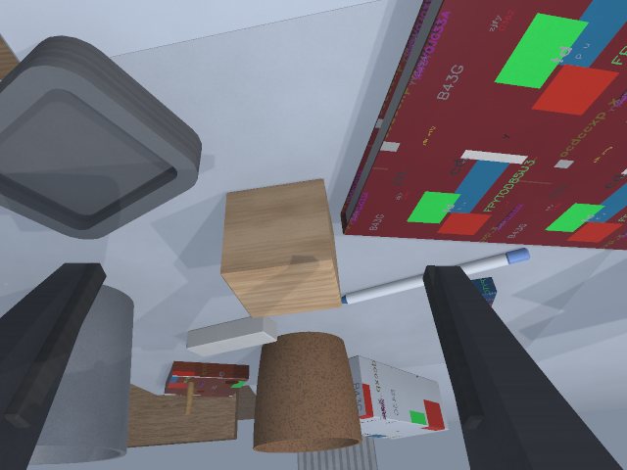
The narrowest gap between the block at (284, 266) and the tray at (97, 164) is 2.1 cm.
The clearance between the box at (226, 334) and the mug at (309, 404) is 2.3 cm.
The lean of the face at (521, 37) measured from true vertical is 90°.
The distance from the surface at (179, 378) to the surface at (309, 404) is 14.1 cm.
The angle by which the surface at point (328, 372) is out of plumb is 5°.
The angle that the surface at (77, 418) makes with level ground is 82°.
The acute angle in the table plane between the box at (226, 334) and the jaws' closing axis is 23°.
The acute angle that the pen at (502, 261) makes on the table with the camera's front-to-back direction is 67°.
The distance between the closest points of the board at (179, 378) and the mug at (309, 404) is 3.0 cm.
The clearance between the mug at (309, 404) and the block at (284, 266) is 13.0 cm.
